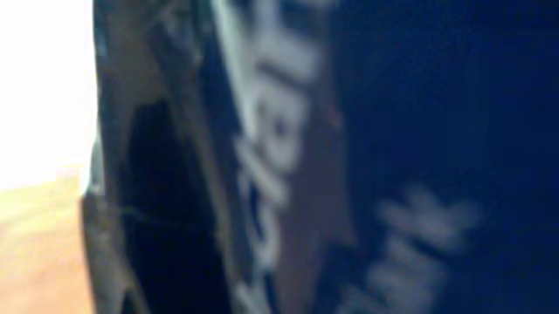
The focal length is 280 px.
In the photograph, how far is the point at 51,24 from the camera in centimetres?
35.8

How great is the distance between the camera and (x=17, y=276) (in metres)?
0.438

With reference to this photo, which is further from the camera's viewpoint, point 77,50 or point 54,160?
point 54,160

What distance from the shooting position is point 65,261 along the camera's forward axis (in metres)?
0.460

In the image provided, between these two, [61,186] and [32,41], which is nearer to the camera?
[32,41]

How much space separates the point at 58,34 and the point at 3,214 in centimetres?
34.8

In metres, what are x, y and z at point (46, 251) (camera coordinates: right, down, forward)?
(-0.389, 0.156, 0.464)

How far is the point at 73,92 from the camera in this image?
435 millimetres

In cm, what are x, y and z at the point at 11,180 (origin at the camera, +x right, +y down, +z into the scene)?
(-49.0, 4.1, 51.0)

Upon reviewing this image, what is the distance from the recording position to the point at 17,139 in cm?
45.6

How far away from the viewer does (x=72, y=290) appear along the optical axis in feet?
1.431

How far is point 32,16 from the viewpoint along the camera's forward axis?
345 millimetres

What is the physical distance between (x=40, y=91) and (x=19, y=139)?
0.108 m

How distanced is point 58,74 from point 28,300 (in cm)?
34.0

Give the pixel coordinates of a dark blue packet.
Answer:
(419,131)

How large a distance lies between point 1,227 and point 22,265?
0.089 meters

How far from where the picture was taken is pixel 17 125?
1.435 feet

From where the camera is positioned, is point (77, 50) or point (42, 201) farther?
point (42, 201)
